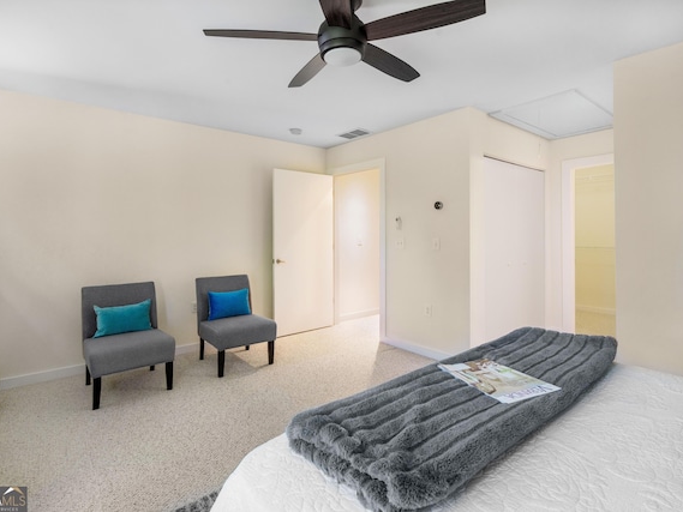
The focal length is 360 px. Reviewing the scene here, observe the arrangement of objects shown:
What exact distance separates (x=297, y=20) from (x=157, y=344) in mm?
2499

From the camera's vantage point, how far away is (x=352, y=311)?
534 cm

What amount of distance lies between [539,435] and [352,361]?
2.54 m

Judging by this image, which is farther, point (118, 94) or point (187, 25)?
point (118, 94)

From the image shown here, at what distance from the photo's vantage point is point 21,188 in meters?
2.96

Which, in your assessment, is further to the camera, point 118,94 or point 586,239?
point 586,239

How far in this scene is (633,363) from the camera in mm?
2537

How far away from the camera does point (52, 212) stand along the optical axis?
3.09 meters

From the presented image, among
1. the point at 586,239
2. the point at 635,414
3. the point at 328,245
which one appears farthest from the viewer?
the point at 586,239

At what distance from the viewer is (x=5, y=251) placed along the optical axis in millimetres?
2915

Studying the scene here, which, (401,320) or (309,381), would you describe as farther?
(401,320)

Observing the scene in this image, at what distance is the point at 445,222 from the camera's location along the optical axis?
359cm

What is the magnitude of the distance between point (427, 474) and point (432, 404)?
36 centimetres

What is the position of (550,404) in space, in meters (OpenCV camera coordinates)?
(0.72, 0.51, 1.25)

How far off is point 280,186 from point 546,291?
3.52 m

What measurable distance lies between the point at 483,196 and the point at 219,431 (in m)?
3.06

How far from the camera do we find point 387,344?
13.7 ft

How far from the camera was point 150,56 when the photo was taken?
238 cm

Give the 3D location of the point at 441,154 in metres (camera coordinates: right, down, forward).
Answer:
(0.99, -1.02, 3.60)

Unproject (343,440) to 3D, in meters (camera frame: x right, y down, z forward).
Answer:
(0.01, 0.52, 1.00)

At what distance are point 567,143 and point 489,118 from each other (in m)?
1.42

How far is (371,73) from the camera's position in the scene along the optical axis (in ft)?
8.75

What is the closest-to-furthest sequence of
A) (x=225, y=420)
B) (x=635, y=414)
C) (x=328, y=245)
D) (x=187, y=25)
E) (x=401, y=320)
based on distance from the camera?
(x=635, y=414) < (x=187, y=25) < (x=225, y=420) < (x=401, y=320) < (x=328, y=245)
